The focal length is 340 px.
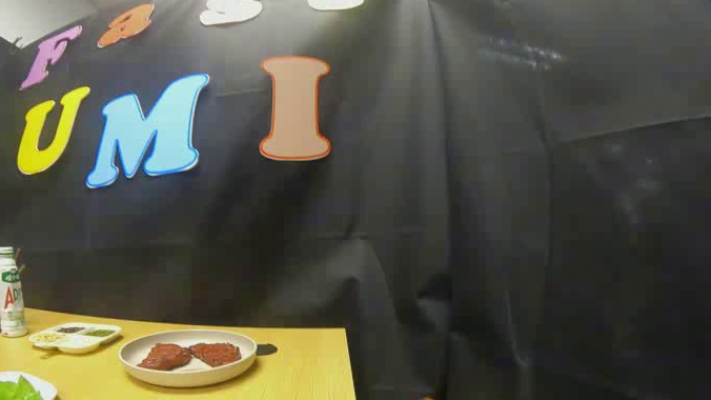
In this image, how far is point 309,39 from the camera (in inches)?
24.32

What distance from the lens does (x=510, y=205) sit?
0.592 m

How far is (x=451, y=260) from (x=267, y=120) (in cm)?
47.7

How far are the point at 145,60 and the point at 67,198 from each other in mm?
462

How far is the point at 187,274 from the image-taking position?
0.623 m

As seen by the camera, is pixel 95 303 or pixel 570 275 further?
pixel 95 303

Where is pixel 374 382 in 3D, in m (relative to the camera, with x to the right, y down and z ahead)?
(0.041, 0.391, 0.564)

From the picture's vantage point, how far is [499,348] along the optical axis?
0.543 m

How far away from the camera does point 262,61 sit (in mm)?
640

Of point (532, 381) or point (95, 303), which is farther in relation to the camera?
point (95, 303)

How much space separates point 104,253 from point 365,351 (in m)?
0.647

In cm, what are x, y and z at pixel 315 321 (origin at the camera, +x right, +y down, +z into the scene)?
(-7.3, 25.1, 58.6)

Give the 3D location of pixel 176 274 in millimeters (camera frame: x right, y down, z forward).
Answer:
(-369, 160, 624)

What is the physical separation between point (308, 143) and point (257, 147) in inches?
4.08

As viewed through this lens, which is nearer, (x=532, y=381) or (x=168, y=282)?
(x=532, y=381)

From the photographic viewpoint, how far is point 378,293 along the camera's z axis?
608 millimetres

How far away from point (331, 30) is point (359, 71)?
12.7cm

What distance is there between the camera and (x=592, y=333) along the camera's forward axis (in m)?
0.448

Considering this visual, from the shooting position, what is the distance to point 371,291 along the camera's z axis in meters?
0.606

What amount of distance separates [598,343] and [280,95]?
0.785 metres

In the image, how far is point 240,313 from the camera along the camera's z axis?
0.605 metres
